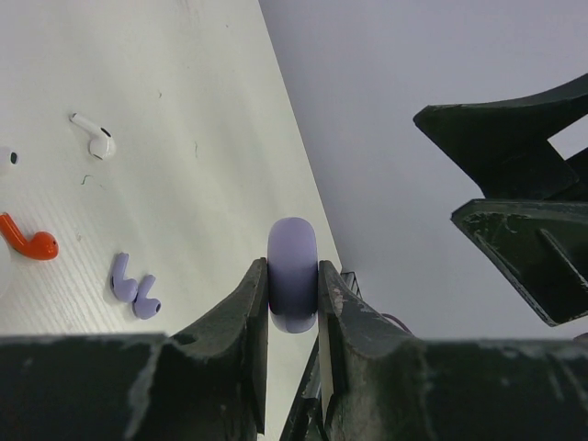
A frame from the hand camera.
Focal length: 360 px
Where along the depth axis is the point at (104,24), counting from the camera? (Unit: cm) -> 27.2 centimeters
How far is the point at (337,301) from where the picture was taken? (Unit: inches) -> 3.9 inches
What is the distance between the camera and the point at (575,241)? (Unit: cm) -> 15.4 centimeters
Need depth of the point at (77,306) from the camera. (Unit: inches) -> 8.0 inches
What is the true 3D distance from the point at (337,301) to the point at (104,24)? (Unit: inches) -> 11.5 inches
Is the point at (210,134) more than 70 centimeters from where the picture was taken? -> no
